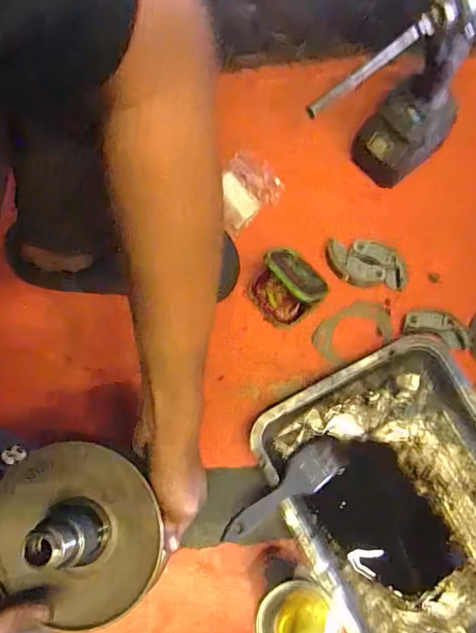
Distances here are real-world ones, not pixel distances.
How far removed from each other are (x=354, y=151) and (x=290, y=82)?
153 mm

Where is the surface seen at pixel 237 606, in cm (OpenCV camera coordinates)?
(0.0, 32.8, 46.3)

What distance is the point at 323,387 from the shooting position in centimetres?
52.2

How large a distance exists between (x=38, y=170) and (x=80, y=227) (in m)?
0.07

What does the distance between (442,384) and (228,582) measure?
0.34 m

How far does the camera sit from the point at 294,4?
26.30 inches

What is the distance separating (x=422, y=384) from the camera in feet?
1.80

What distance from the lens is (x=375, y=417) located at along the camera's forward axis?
1.782 feet

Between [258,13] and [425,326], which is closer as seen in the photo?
[425,326]

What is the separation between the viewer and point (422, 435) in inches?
20.97

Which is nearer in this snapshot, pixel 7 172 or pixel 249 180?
pixel 7 172

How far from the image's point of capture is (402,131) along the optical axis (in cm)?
61.8

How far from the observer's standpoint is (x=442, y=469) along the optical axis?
51.8 cm

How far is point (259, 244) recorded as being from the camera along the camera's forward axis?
2.247 feet

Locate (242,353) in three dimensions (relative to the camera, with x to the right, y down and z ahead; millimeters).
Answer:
(6, 53, 584)

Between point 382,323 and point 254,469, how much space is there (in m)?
0.25

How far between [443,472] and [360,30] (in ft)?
1.95

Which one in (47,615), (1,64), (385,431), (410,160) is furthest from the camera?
(410,160)

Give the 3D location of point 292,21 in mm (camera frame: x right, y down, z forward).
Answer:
(72, -373, 685)

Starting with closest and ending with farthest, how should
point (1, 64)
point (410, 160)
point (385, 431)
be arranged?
point (1, 64) < point (385, 431) < point (410, 160)

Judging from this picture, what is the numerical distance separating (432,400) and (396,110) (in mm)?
359

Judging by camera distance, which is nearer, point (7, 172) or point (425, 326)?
point (7, 172)

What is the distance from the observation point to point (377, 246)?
615 mm
